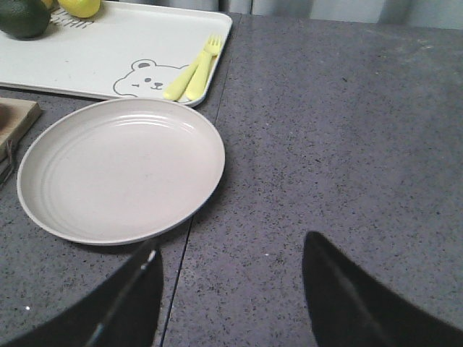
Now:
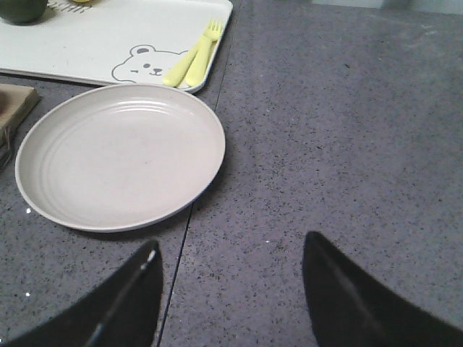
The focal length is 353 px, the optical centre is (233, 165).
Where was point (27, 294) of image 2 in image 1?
[27, 308]
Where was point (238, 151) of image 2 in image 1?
[237, 164]
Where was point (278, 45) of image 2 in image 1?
[276, 60]
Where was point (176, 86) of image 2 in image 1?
[176, 100]
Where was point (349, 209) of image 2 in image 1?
[348, 222]
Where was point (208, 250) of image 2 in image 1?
[208, 263]
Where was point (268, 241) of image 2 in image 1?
[267, 254]
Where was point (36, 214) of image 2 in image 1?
[37, 227]
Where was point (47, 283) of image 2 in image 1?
[47, 296]
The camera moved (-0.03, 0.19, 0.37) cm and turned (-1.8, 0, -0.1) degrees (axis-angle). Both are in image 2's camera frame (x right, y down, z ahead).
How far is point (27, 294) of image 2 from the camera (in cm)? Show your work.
Same point in image 1: (27, 308)
Lens distortion: small
Corrected for the turn = (27, 308) rotated by (1.8, 0, 0.1) degrees = (29, 295)
Disparity in x = 29 - 27 = 2 px, too small to triangulate
Depth ~ 27.8 cm
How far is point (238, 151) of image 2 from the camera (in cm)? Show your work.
Same point in image 1: (237, 164)
Lens distortion: small
Corrected for the turn = (237, 164) rotated by (1.8, 0, 0.1) degrees = (237, 153)
Disparity in y = 153 - 151 = 2 px, too small to triangulate
Depth ~ 38.5 cm
